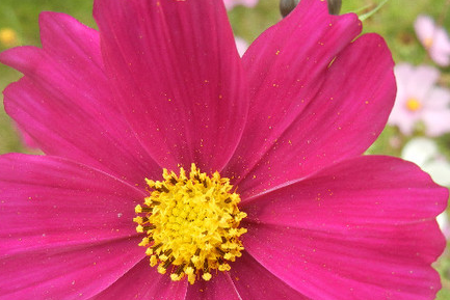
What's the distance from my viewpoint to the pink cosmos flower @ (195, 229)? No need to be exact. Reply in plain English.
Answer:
11 centimetres from the camera.
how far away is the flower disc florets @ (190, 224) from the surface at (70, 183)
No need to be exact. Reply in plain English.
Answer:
It comes to 2 centimetres.
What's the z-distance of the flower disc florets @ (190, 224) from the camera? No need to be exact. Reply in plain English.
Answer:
11 centimetres from the camera.
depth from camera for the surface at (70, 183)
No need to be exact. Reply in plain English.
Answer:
Approximately 11 centimetres.
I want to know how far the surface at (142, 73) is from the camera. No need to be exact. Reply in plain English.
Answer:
It's 10 centimetres away.
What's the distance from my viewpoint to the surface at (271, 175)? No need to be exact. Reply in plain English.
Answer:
It's 11 centimetres away.
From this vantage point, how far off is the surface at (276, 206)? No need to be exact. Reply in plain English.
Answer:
It's about 11 centimetres away.
